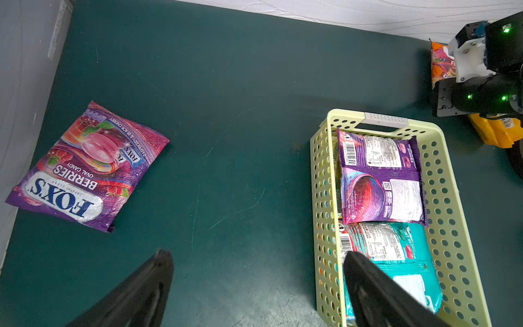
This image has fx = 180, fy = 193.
Input: Is the tool tip left of the purple candy bag seen at (79, 185)?
Output: No.
Input: The purple candy bag seen at (79, 185): still ahead of the fingertips after they advance 0.27 metres in the direction they face?
Output: No.
